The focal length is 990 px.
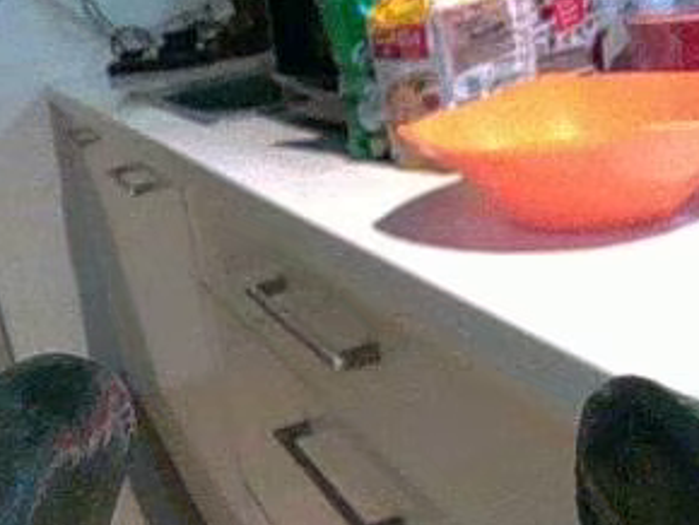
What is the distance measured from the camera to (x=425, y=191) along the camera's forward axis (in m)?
0.635

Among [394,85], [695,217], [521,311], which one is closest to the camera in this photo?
[521,311]

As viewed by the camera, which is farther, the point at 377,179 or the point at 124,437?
the point at 377,179

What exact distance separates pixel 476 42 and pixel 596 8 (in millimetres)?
108

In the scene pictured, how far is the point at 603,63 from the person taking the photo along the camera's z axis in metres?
0.704

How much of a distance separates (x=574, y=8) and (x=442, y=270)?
285 millimetres

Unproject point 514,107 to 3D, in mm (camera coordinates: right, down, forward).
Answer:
(97, -91, 599)

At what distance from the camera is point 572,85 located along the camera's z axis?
609 mm

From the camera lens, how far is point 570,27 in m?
0.682

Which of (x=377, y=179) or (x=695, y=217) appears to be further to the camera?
(x=377, y=179)

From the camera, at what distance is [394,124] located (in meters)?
0.700

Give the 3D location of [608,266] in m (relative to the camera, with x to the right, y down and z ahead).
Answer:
(0.116, 0.002, 0.452)

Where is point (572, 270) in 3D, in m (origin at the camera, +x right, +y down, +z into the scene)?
(0.100, 0.005, 0.453)

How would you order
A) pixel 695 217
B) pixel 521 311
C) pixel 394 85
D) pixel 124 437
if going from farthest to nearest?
pixel 394 85 → pixel 695 217 → pixel 521 311 → pixel 124 437

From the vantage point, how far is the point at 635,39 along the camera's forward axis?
65.7cm

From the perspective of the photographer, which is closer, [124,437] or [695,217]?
[124,437]

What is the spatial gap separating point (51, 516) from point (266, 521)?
1.041 m

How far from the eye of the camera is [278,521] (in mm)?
1001

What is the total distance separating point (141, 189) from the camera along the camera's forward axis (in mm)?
1158

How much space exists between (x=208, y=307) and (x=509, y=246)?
54.8 cm

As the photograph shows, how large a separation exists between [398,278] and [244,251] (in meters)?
0.311

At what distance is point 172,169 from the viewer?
0.964 m
